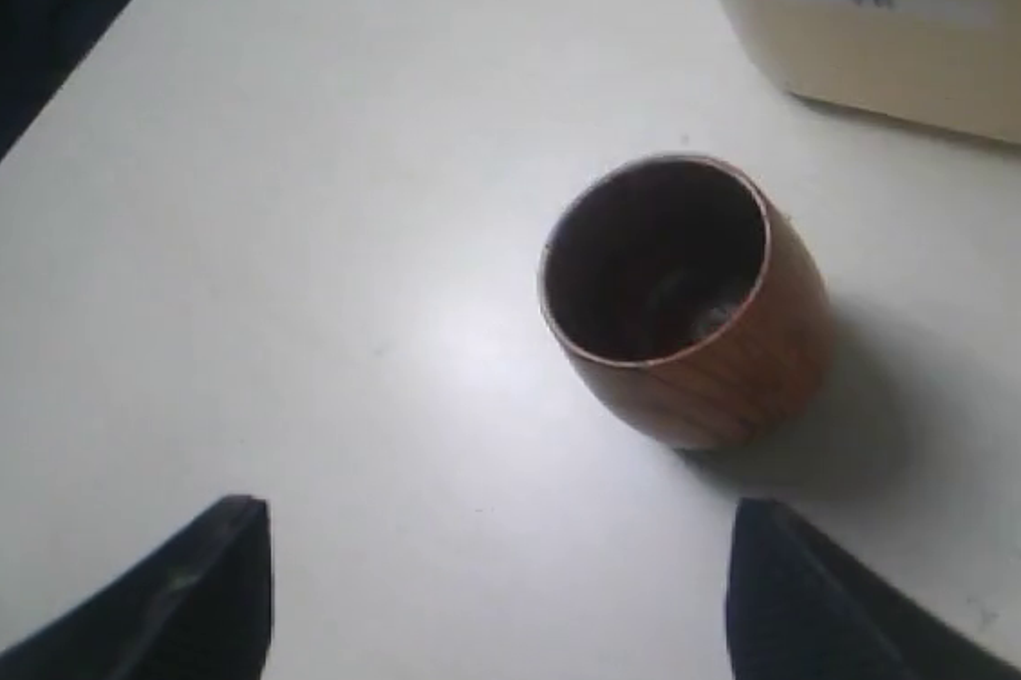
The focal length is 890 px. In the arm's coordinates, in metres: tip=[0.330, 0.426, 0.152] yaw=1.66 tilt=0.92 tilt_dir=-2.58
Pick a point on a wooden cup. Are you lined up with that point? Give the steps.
Wooden cup: at (685, 301)
Where the gripper would land, going straight down: (797, 658)
Error right in the picture ≈ -0.019 m
Error up in the picture ≈ 0.111 m
Picture right, in the arm's axes = (cos(yaw), sin(yaw)) = (cos(1.66), sin(1.66)) = (-0.089, 0.996)
Picture up, in the arm's axes = (-sin(yaw), cos(yaw)) = (-0.996, -0.089)
Move = error right × picture right + error up × picture up = -0.019 × (-0.089, 0.996) + 0.111 × (-0.996, -0.089) = (-0.109, -0.029) m
Goal = tip + move = (0.330, 0.426) + (-0.109, -0.029) = (0.221, 0.397) m
Length of the move = √((-0.109)² + (-0.029)²) = 0.113 m
Lined up (within 0.02 m)? 0.113 ≥ 0.02, so no
